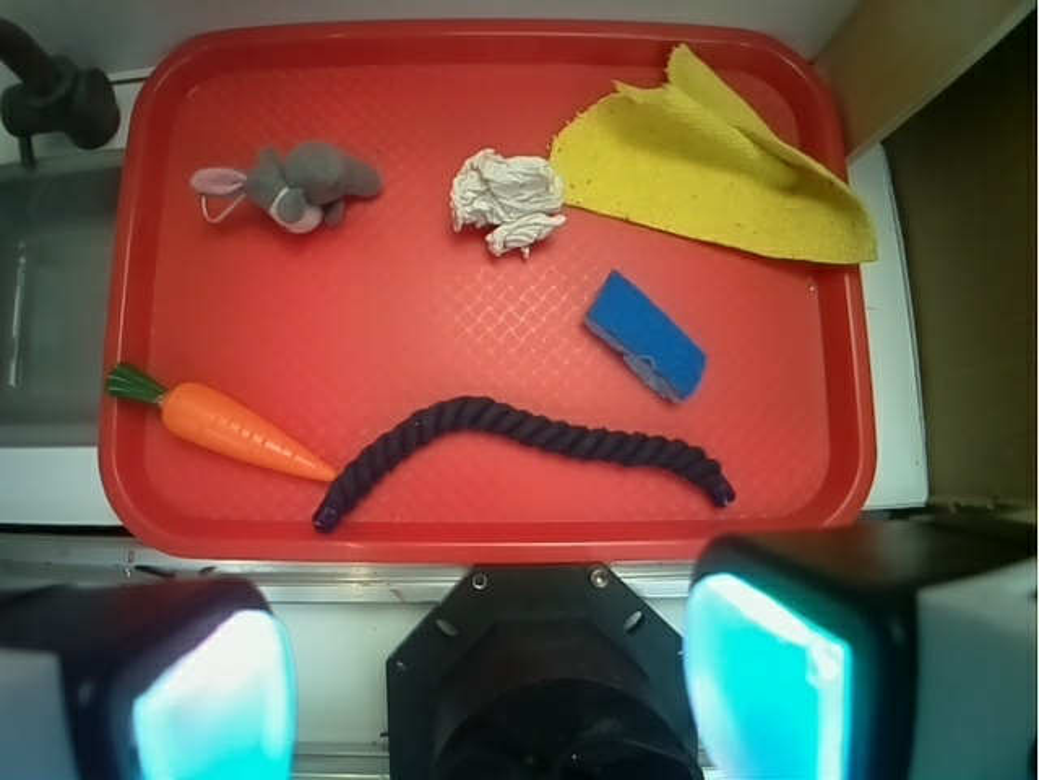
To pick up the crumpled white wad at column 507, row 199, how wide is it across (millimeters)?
54 mm
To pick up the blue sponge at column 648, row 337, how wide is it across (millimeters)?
32 mm
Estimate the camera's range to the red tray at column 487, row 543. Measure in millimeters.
260 mm
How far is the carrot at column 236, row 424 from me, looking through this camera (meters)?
0.262 m
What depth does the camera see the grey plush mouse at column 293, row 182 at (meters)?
0.255 m
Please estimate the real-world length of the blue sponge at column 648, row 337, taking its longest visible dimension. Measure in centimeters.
7.1 cm
